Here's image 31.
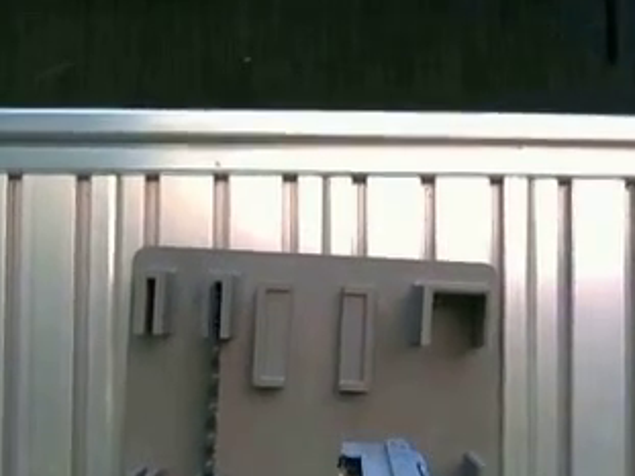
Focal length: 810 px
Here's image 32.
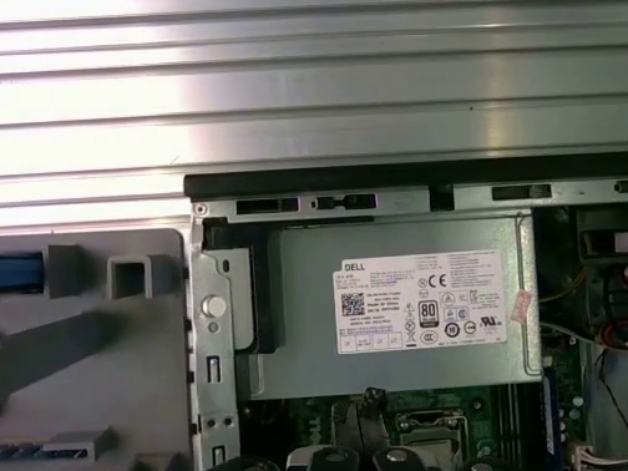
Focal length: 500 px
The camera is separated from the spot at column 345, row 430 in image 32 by 0.151 m.
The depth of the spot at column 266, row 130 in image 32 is 0.383 m.
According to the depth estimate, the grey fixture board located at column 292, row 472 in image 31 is 0.445 m from the camera.
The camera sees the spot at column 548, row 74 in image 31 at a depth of 1.298 m.
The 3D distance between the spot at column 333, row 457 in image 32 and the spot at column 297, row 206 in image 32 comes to 0.119 m.
